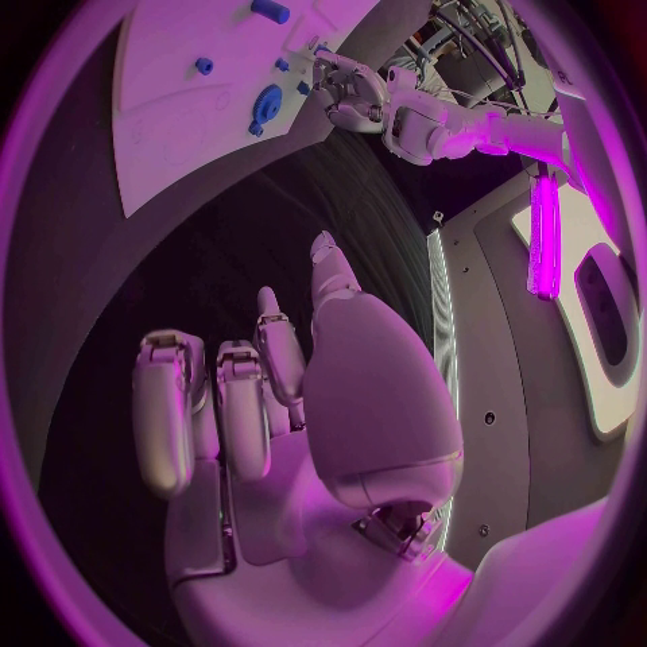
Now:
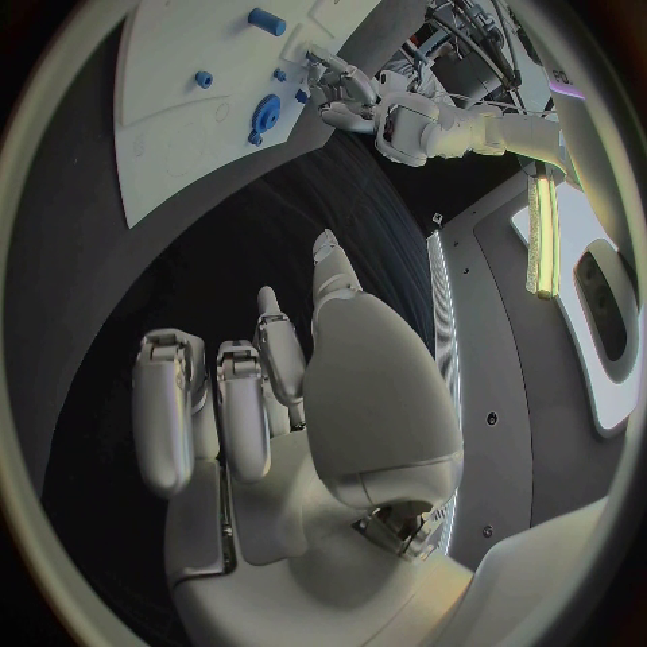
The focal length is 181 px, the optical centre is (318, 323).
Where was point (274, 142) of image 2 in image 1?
[275, 133]
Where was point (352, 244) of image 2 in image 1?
[352, 240]
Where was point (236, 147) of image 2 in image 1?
[236, 137]
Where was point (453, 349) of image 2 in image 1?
[452, 350]
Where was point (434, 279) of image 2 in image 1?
[434, 279]
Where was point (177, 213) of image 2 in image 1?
[174, 204]
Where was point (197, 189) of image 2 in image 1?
[196, 179]
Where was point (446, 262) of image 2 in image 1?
[446, 261]
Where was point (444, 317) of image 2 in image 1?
[443, 316]
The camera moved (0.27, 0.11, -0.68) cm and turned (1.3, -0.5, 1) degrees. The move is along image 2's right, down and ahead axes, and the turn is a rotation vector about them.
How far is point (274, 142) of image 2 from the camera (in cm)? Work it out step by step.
In image 1: (275, 133)
Lens distortion: too large to triangulate
Estimated depth ≈ 32.4 cm
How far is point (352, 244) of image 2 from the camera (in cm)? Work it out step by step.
In image 1: (352, 240)
Lens distortion: too large to triangulate
Estimated depth ≈ 102.9 cm
